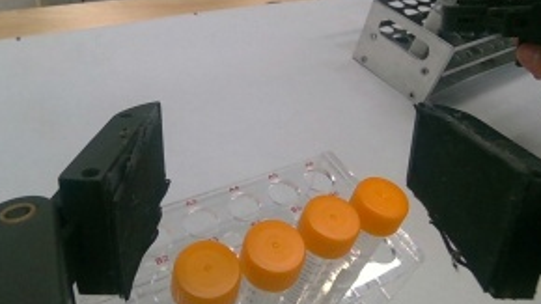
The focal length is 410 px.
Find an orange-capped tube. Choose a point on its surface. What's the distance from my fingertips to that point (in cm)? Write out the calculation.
Where the fingertips would meet: at (281, 132), depth ≈ 11.2 cm
Orange-capped tube: at (206, 269), depth ≈ 12.1 cm
Forward = object depth − fingertip depth = 12.1 − 11.2 = 0.9 cm
Right of the fingertips ≈ -2.2 cm
Down from the fingertips ≈ 4.1 cm
Straight-line distance = √(forward² + right² + down²) = √(0.9² + (-2.2)² + 4.1²) = 4.7 cm
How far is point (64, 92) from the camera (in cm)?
35.8
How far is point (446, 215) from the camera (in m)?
0.092
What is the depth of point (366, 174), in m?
0.336
